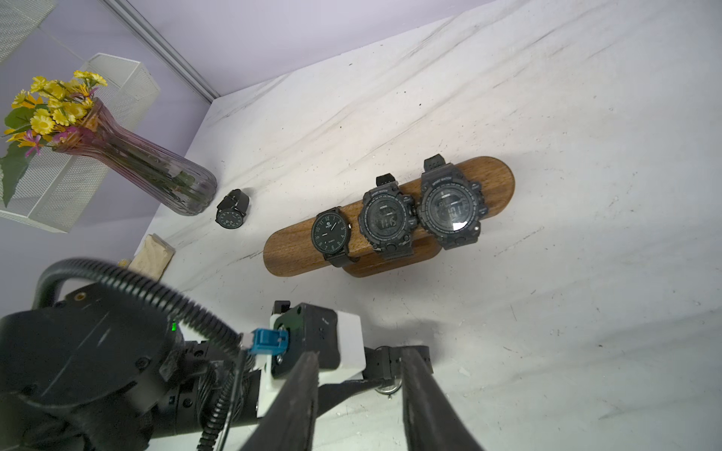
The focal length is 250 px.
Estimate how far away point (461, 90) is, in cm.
37.1
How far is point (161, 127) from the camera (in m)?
0.665
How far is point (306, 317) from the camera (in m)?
0.135
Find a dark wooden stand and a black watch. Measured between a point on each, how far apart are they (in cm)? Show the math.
Dark wooden stand: at (291, 257), depth ≈ 26.8 cm
Black watch: at (452, 209), depth ≈ 20.2 cm
Offset across the image ≈ 15.2 cm
Depth offset = 26.8 - 20.2 = 6.6 cm
Straight-line distance = √(offset across the image² + depth offset²) = √(15.2² + 6.6²) = 16.6 cm
